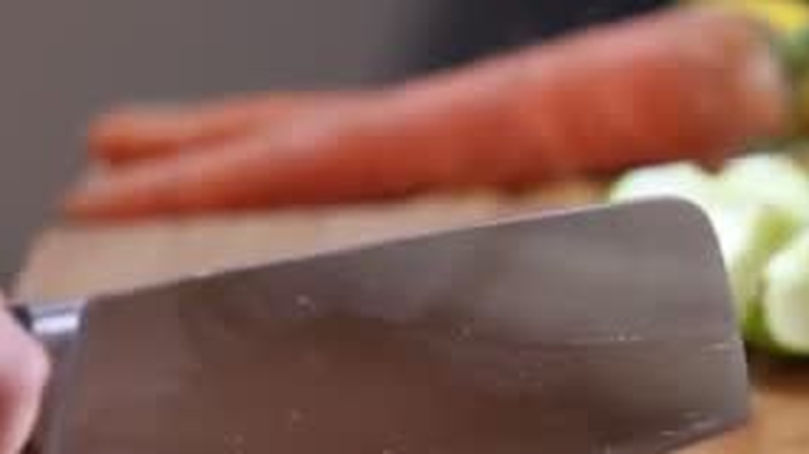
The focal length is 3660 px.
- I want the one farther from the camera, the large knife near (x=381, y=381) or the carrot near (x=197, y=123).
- The carrot, I'd say.
